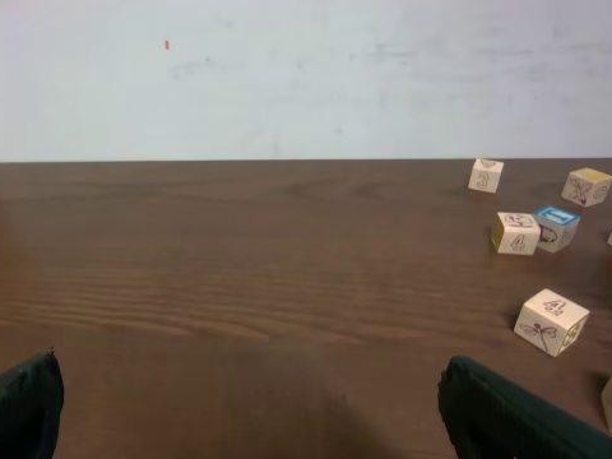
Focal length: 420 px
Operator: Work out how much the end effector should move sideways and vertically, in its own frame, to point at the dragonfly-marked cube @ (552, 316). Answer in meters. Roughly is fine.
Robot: 0.21 meters to the right and 0.11 meters down
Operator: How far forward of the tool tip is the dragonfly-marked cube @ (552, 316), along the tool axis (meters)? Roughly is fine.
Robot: 0.16 meters
